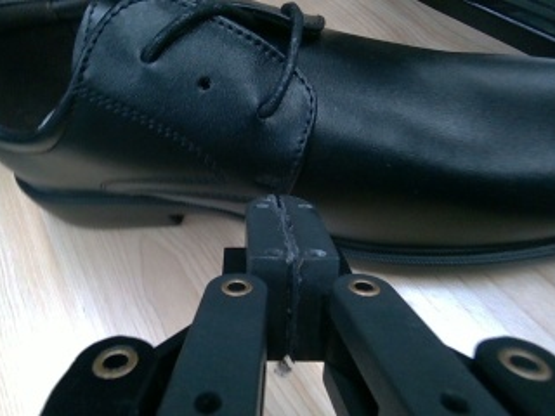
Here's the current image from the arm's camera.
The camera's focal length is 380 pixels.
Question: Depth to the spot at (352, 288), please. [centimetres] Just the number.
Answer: 7.4

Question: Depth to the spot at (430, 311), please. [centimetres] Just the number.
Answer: 15.4

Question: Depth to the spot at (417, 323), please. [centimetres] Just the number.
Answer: 6.3

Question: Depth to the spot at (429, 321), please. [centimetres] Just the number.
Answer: 15.2

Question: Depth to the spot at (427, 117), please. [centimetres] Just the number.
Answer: 12.4

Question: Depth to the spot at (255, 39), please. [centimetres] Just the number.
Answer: 10.7

